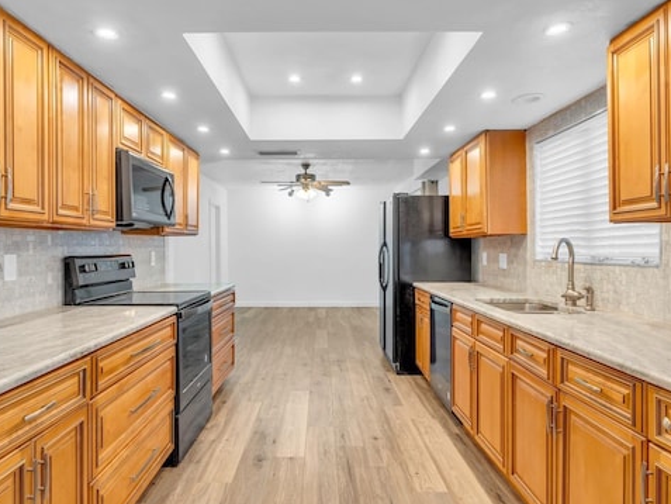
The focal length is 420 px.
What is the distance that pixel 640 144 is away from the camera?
1810 millimetres

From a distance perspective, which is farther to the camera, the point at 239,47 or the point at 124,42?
the point at 239,47

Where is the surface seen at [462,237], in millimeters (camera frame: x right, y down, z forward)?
(1216, -142, 4109)

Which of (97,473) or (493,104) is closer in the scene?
(97,473)

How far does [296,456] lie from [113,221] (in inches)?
71.4

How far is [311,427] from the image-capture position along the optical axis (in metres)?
2.93

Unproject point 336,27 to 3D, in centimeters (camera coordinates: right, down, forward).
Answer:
(0, -99, 185)

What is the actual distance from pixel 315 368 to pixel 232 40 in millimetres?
3090

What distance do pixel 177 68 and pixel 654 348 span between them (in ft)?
8.15

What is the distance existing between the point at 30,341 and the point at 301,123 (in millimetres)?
2912

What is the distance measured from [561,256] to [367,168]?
405 cm

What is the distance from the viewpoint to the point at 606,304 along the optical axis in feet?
8.08

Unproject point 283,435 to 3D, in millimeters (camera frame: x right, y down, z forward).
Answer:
(-354, 1233, 2793)

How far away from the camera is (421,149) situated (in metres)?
4.15

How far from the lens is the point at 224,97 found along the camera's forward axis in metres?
2.75

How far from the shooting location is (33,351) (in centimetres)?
137

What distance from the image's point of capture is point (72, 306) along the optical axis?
2.41m

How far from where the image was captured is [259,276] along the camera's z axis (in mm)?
8562

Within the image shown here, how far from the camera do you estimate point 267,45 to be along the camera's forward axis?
116 inches

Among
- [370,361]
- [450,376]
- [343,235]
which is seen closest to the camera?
[450,376]

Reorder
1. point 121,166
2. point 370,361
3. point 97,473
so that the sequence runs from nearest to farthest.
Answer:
point 97,473 → point 121,166 → point 370,361

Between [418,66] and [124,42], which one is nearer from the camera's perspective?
[124,42]

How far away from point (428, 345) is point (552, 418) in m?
1.93
